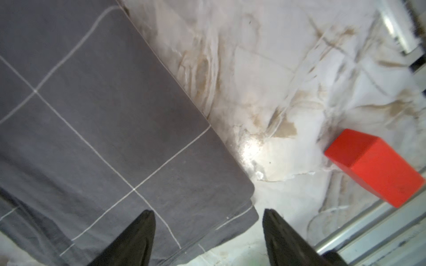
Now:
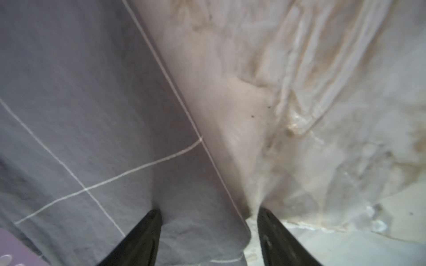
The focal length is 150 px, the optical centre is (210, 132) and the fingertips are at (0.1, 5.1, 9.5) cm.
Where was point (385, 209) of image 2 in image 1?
[258, 163]
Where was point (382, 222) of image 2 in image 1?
[260, 172]
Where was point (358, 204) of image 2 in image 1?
[244, 163]
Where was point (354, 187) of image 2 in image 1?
[238, 153]
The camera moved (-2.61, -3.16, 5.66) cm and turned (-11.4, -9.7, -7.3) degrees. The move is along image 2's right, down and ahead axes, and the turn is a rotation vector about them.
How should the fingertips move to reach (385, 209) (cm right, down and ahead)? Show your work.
Match in image 1: (258, 163)
Lens distortion: small
Corrected for the turn = (258, 163) rotated by (11.4, 9.7, 7.3) degrees = (283, 142)
Shift in x = 283 - 385 = -102 px
Pixels from centre = 283 - 210 = 73 px
Depth = (focal length * move right - pixels from centre * move ahead) / shift = (150 * (-2.61) - 73 * 5.66) / (-102) = (-391.5 - 413.18) / (-102) = -804.68 / (-102) = 7.9 cm
Right of the camera ~ 9.3 cm
Down from the camera ~ 3.8 cm
From the fingertips = (right, down, depth) - fingertips = (9.3, 3.8, 7.9) - (0.1, 5.1, 9.5) = (9.2, -1.3, -1.6) cm
Between the fingers? no
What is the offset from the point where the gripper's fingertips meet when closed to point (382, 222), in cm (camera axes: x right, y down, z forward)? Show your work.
Match in image 1: (260, 172)
Lens distortion: small
Corrected for the turn = (260, 172) rotated by (11.4, 9.7, 7.3) degrees = (284, 151)
Shift in x = 284 - 382 = -98 px
Pixels from centre = 284 - 210 = 74 px
Depth = (focal length * move right - pixels from centre * move ahead) / shift = (150 * (-2.61) - 74 * 5.66) / (-98) = (-391.5 - 418.84) / (-98) = -810.34 / (-98) = 8.3 cm
Right of the camera ~ 9.6 cm
Down from the camera ~ 4.7 cm
From the fingertips = (right, down, depth) - fingertips = (9.6, 4.7, 8.3) - (0.1, 5.1, 9.5) = (9.5, -0.4, -1.2) cm
Between the fingers? no
